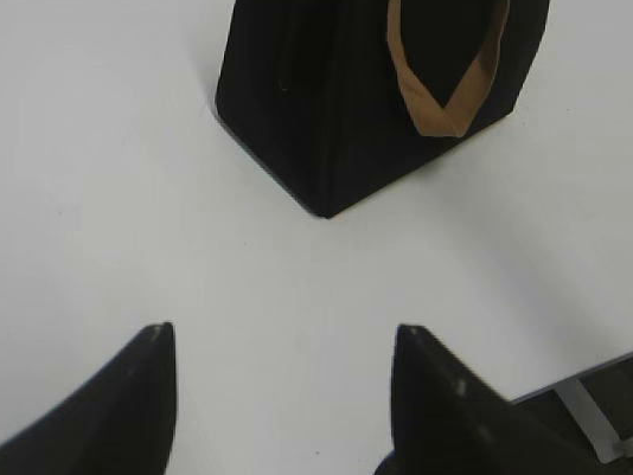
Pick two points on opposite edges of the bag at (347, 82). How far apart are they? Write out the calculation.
Real size ≈ 26.9 cm
Endpoints: (218, 82), (524, 82)
Size in pixels = 524 - 218 = 306 px
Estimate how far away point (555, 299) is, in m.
0.425
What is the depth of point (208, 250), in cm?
42.1
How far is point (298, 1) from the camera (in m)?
0.377
